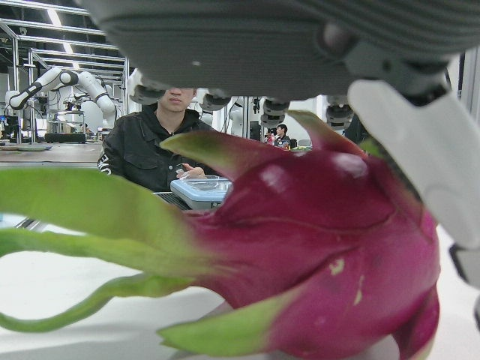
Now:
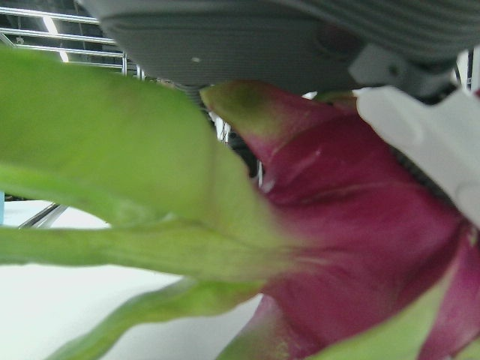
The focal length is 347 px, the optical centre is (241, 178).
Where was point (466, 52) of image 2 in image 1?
moved
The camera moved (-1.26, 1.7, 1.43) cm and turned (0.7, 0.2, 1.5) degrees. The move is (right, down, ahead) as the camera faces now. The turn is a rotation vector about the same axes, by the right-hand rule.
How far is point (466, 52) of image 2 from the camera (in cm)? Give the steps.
In image 1: it moved, so can't triangulate
Estimated depth: about 8.9 cm
